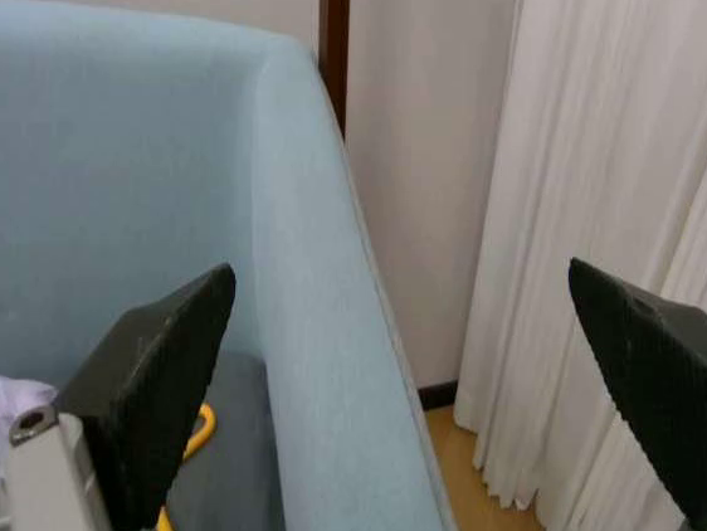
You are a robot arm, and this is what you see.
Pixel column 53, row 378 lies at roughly 0.62 m from the camera.
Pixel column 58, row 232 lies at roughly 0.58 m from the camera.
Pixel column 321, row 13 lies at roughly 0.64 m from the camera.
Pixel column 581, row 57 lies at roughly 0.65 m from the camera.
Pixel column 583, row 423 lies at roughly 0.74 m from the camera.
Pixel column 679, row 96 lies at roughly 0.53 m from the camera.
